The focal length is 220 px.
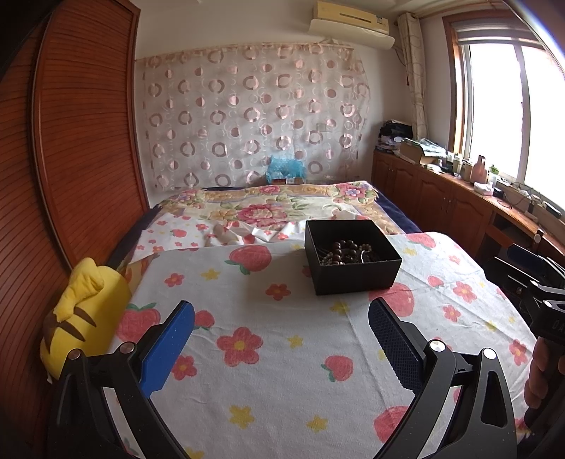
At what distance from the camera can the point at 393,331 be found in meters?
0.079

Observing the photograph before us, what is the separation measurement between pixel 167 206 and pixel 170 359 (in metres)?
1.285

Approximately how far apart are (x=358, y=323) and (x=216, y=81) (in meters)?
2.150

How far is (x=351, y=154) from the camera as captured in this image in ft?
6.614

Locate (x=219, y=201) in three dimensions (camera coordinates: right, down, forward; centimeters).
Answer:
(-39.4, -24.3, 131.9)

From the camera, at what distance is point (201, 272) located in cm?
34.9

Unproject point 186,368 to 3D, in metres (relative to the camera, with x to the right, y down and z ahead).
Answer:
(-0.111, 0.148, 0.202)

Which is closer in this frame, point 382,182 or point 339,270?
point 339,270

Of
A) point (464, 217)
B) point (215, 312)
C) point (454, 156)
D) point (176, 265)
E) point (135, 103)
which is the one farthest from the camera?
point (135, 103)

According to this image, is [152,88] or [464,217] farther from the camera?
[152,88]

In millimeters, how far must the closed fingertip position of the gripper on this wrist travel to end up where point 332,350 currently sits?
150

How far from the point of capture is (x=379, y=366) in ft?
0.667

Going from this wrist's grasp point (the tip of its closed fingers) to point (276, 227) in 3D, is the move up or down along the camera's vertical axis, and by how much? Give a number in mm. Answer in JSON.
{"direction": "up", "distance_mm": 95}

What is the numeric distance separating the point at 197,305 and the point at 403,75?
2741 mm

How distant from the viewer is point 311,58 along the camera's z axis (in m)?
1.512

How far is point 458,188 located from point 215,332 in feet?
5.221

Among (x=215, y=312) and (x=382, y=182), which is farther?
(x=382, y=182)

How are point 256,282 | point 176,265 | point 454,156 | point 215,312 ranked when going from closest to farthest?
1. point 215,312
2. point 256,282
3. point 176,265
4. point 454,156

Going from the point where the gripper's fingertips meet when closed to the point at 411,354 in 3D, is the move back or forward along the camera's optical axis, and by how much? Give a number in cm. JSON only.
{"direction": "back", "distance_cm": 6.7}

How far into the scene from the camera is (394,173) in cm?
180.7

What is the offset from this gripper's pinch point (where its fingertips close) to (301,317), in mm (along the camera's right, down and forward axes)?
(25, 67, 143)

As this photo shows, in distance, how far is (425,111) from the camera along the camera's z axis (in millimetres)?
1528

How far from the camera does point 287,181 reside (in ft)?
6.378

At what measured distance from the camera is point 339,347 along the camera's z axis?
231mm

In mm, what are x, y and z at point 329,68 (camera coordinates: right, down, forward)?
(460, -1658, 1579)

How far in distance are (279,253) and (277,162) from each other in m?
1.841

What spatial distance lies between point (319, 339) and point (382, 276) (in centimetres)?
13.2
